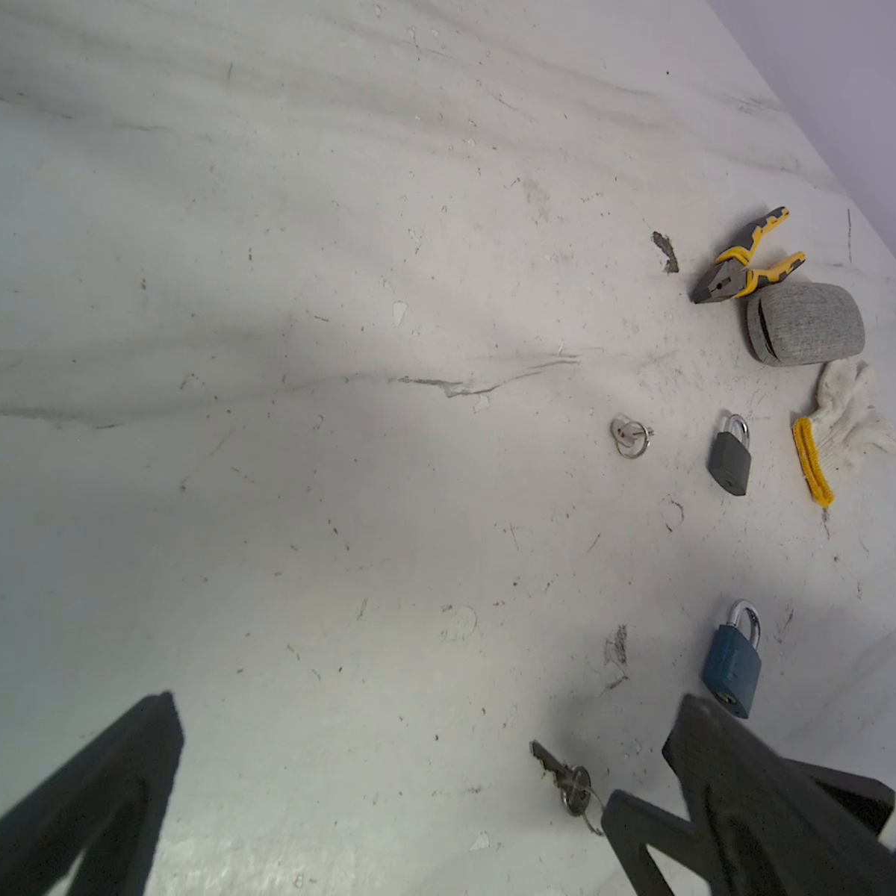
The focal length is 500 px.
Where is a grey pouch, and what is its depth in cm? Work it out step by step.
Position in the image: (806, 322)
Opposite edges: (799, 280), (810, 362)
Size in pixels = sqrt((810 - 799)^2 + (362 - 280)^2) = 83 px
Actual size ≈ 5.8 cm
Distance = focal length * actual size / size in pixels = 500 * 5.8 / 83 = 34.9 cm
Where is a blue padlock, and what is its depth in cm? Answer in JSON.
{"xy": [731, 667], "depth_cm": 29.1}
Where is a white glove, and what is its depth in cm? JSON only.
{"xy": [845, 427], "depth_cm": 43.3}
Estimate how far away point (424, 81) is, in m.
0.253
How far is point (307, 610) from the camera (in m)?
0.182
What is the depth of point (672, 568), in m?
0.298
